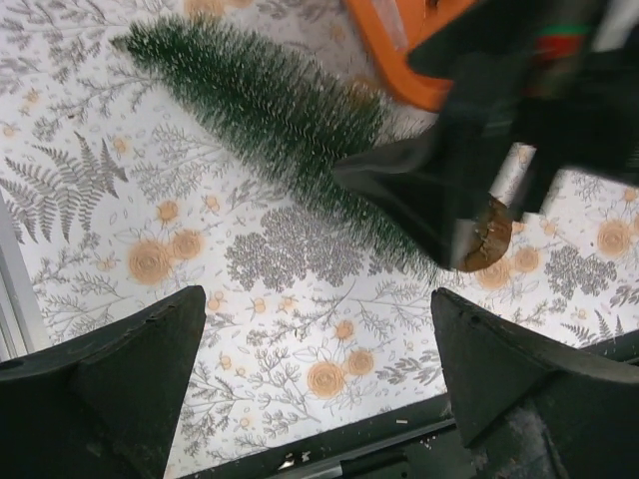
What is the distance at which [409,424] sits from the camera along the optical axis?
0.427m

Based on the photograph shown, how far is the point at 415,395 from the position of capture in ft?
1.386

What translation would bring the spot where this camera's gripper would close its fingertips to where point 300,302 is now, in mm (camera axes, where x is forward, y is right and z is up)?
(261, -20, -43)

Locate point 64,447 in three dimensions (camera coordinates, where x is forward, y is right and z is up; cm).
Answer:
(6.9, -4.6, -3.6)

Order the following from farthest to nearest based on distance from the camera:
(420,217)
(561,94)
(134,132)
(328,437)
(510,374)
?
(328,437) → (134,132) → (420,217) → (561,94) → (510,374)

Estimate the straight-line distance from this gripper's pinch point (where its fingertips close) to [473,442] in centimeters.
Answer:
7.1

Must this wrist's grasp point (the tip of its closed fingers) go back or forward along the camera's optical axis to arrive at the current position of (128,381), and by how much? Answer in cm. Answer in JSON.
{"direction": "back", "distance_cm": 5.9}

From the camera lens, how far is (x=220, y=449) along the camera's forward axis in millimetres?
408

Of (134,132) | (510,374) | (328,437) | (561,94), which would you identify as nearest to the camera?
(510,374)

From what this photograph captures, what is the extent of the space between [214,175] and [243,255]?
0.290 feet

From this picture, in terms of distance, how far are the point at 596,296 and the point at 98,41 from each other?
59.9cm

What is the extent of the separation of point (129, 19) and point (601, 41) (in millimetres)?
428

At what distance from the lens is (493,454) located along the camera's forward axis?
95 mm

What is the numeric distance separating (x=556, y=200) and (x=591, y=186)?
4.4 cm

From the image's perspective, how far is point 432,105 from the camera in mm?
306

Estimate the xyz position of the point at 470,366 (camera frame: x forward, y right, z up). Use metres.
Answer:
(0.108, 0.042, -0.035)

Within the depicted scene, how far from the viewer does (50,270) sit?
39.0 cm

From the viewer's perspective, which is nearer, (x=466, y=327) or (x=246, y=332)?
(x=466, y=327)

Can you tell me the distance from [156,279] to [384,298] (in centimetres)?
23.9

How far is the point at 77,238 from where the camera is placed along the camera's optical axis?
1.284 feet

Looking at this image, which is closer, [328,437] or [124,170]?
[124,170]

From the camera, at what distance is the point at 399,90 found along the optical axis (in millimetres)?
305

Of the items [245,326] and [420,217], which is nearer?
[420,217]

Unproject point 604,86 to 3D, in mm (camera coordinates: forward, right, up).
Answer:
(111, 82, 45)

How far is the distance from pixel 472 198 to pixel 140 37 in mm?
401

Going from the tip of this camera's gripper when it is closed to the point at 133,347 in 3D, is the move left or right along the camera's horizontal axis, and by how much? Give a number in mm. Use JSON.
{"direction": "left", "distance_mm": 43}

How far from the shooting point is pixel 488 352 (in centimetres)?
9.8
